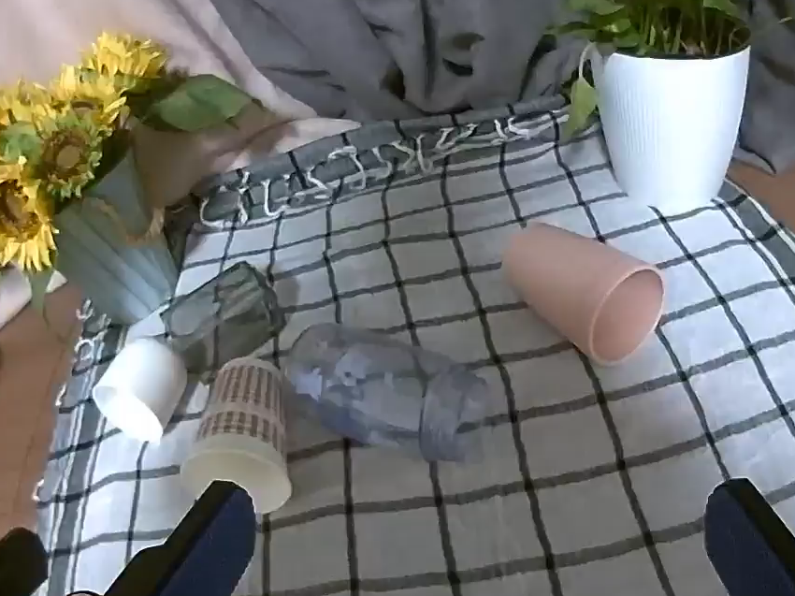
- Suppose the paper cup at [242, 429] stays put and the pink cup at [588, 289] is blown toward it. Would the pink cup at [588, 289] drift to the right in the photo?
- No
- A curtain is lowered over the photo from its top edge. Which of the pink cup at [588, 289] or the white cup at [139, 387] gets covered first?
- The pink cup
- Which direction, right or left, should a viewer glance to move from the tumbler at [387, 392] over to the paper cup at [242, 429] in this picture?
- Left
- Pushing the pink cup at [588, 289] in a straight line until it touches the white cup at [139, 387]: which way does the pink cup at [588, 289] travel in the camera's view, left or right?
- Left
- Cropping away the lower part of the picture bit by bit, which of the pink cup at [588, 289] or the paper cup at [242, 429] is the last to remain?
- The pink cup
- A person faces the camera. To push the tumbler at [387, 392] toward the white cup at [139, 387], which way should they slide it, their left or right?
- Right
